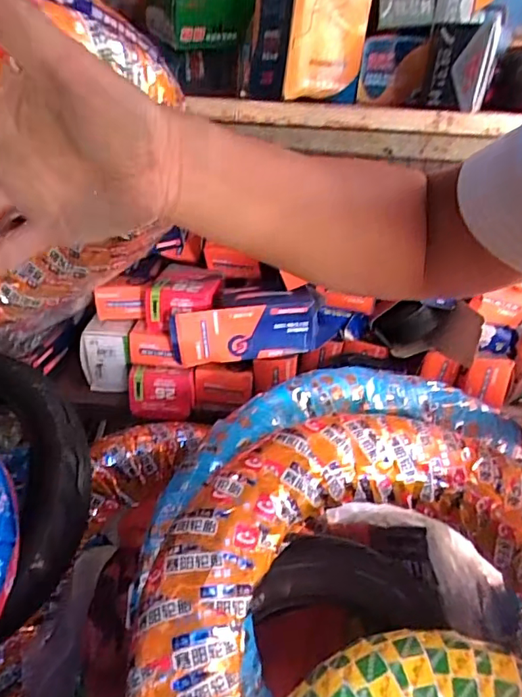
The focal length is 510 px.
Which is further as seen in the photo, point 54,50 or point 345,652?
point 345,652

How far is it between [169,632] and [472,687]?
0.848 ft

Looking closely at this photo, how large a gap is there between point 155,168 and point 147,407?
0.46 m

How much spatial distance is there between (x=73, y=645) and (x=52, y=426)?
26.5 centimetres

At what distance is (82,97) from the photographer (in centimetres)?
22.4

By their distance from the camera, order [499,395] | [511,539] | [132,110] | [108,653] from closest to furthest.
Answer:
[132,110] < [511,539] < [108,653] < [499,395]

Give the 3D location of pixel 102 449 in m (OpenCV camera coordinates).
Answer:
(-0.196, 0.125, 0.620)

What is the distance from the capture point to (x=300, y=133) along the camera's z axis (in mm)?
502

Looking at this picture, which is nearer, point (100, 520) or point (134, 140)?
point (134, 140)

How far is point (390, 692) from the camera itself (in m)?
0.41

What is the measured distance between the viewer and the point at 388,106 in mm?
510

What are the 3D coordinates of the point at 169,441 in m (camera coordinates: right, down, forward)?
(-0.115, 0.117, 0.635)

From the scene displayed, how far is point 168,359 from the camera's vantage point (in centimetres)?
66.7

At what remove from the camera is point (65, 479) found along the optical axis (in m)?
0.51

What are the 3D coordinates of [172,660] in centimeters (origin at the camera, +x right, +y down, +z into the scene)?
(-6.3, 22.2, 35.6)

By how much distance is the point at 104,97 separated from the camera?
226 mm

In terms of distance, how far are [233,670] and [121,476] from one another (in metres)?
0.31

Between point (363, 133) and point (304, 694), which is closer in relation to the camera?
point (304, 694)

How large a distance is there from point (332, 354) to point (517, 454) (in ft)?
0.83

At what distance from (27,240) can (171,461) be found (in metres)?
0.40

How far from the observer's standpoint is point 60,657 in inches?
22.35

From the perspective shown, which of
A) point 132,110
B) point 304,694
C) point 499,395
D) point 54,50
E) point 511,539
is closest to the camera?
point 54,50

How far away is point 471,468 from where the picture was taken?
49.4cm
